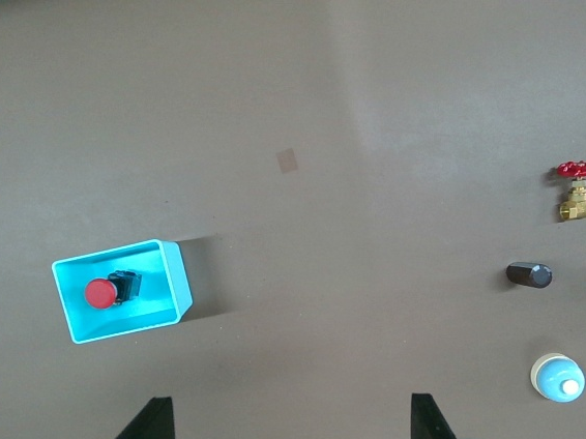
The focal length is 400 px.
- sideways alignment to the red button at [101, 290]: left: 10.2 inches
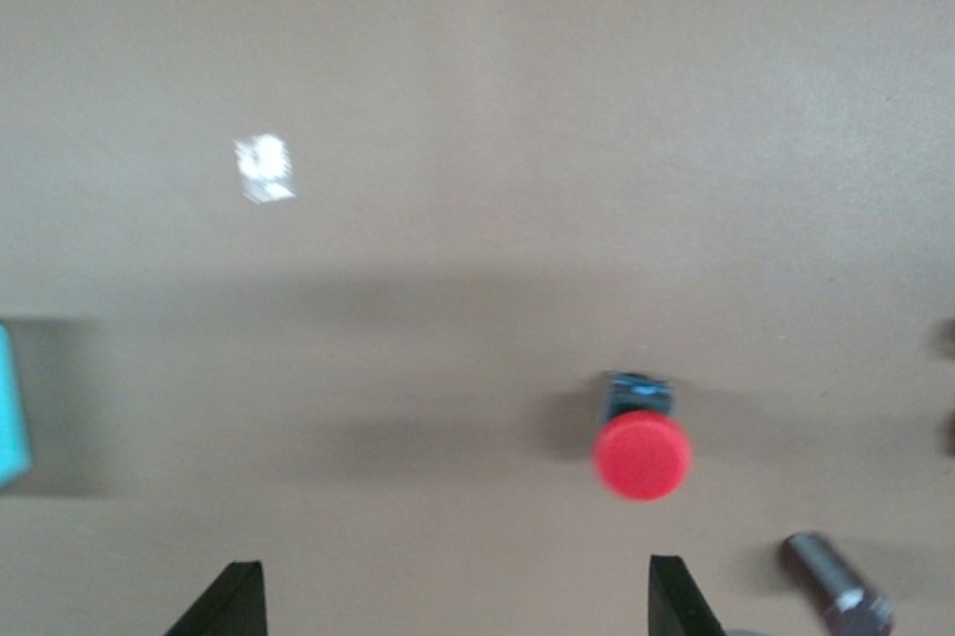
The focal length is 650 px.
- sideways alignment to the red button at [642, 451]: right: 2.7 inches
